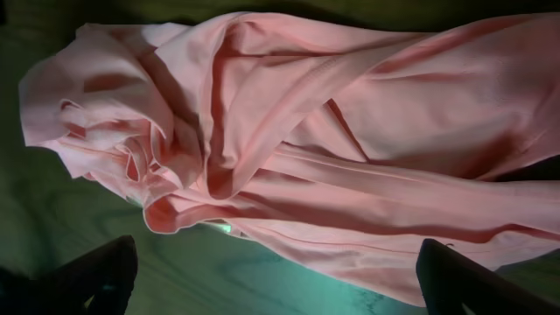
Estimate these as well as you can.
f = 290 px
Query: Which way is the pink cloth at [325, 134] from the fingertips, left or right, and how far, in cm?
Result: 3.3 cm to the right or so.
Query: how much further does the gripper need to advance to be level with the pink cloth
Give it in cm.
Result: Around 11.6 cm forward.
